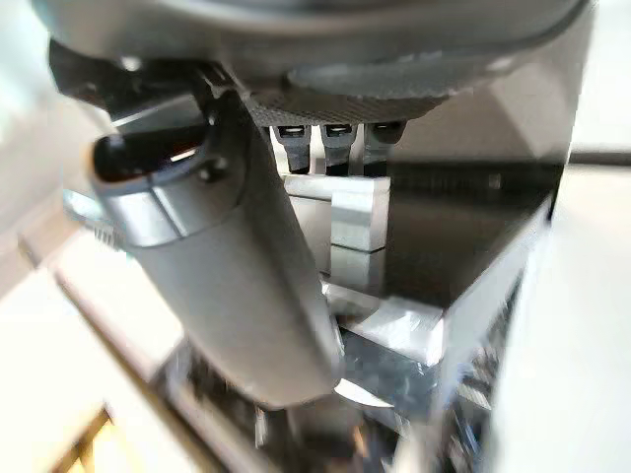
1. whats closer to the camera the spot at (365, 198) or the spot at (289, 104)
The spot at (289, 104)
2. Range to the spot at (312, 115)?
81 mm
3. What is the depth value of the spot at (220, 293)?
63 mm
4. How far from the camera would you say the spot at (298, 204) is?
140 mm
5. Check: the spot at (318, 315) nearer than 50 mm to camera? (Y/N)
N
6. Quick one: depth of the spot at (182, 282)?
62 mm
